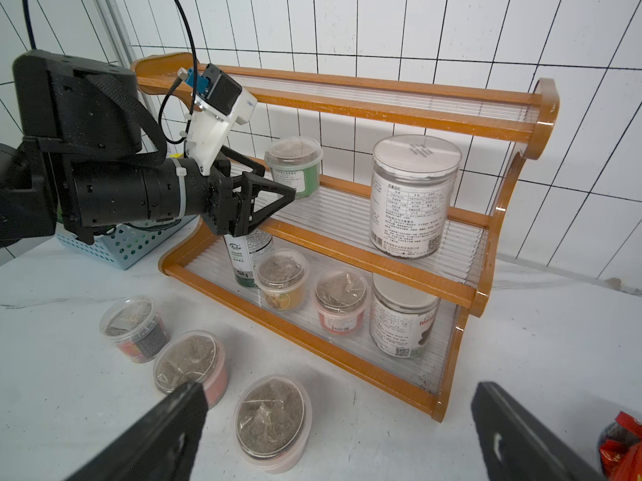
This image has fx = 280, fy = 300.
<question>Let me know the depth of the point at x=193, y=439. Use centimetres.</question>
<answer>9.2</answer>
<question>The point at x=310, y=42 is how far from the point at x=569, y=355 in centimetres?</question>
<answer>61.5</answer>
<question>what depth is the point at x=105, y=6 at
Use centimetres.</question>
<answer>65.8</answer>
<question>Depth reading at the point at x=310, y=42 in centimetres?</question>
<answer>50.1</answer>
<question>If I'm looking through this camera, how far away is the point at x=467, y=278 in centimetres?</question>
<answer>27.7</answer>
